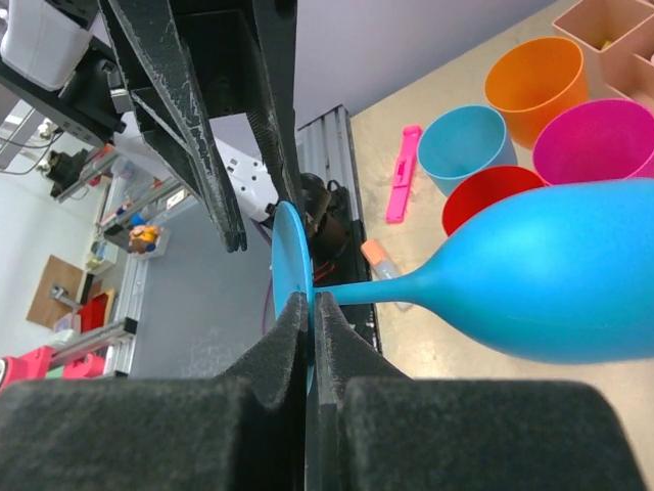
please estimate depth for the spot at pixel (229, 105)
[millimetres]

206 millimetres or so.

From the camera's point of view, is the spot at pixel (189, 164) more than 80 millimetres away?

yes

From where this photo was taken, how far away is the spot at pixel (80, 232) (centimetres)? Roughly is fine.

It's 293 centimetres away.

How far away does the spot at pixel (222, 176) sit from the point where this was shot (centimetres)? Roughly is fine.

It's 16 centimetres away.

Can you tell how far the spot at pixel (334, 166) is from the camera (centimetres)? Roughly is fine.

The camera is 74 centimetres from the spot at pixel (334, 166).

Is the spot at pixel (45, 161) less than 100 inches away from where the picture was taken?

yes

